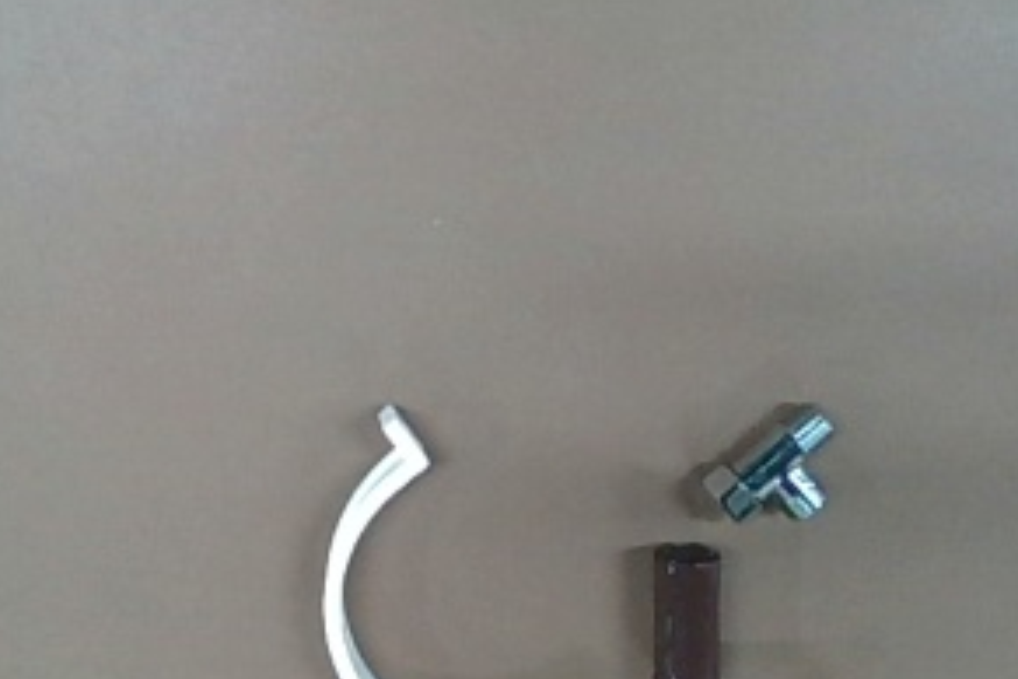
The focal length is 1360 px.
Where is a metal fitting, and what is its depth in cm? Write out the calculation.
Pixel: (767, 477)
Edges: (736, 516), (835, 427)
Size in the image = √((835 - 736)² + (516 - 427)²) = 133 px
True size ≈ 5.7 cm
Distance = focal length × true size / size in the image = 1360 × 5.7 / 133 = 58.3 cm
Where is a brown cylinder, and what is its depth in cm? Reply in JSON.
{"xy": [687, 568], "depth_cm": 58.1}
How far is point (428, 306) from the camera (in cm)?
59.0
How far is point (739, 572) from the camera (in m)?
0.607
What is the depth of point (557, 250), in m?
0.586
